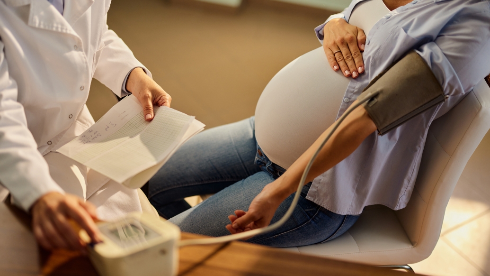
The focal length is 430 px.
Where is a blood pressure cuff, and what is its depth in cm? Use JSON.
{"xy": [402, 92], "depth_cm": 77.2}
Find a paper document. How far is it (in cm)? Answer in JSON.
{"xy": [132, 142], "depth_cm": 81.0}
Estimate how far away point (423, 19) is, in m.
0.85
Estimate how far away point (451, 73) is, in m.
0.77
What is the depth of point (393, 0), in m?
1.06
